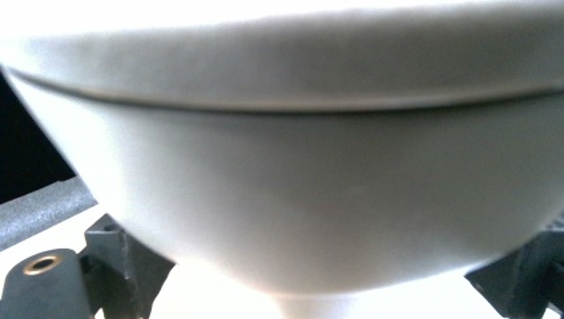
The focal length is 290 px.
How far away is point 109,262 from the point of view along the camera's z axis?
72 mm

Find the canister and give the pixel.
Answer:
[299,165]

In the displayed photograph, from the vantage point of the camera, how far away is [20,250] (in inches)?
17.57

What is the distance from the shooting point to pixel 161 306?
0.379 meters

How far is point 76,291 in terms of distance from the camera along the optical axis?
0.061 metres

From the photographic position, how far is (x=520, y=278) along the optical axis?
0.071 metres

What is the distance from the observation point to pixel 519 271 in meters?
0.071

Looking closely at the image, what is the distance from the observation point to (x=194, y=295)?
1.280 feet
